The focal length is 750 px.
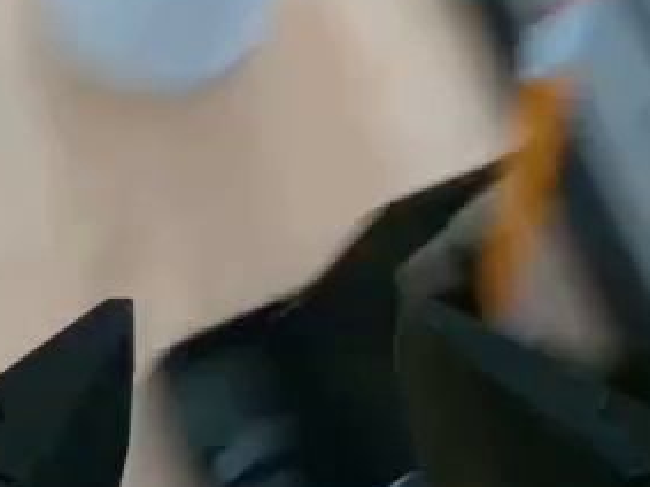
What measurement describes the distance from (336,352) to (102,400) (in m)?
0.149

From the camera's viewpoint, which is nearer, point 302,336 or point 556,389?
point 556,389

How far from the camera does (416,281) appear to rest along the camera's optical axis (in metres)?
0.192

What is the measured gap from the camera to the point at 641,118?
1584 millimetres

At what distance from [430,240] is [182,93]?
157 millimetres

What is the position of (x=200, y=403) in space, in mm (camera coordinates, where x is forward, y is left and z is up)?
(240, 41, -52)

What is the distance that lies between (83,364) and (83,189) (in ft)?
0.685

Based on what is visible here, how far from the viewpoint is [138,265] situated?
270mm

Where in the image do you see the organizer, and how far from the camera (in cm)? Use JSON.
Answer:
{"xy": [315, 451], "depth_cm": 24.0}

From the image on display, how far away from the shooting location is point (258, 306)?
0.912ft

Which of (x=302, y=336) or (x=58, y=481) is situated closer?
(x=58, y=481)

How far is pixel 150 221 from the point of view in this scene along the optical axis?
0.278 m

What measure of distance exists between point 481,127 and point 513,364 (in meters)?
0.270

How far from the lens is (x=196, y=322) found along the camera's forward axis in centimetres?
26.9

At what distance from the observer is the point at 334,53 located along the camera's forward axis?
33.5 cm

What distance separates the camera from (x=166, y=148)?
0.292m

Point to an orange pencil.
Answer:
[515, 198]

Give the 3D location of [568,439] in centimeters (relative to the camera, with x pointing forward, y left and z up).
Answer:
(7.1, -2.1, -1.7)

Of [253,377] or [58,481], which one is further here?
[253,377]
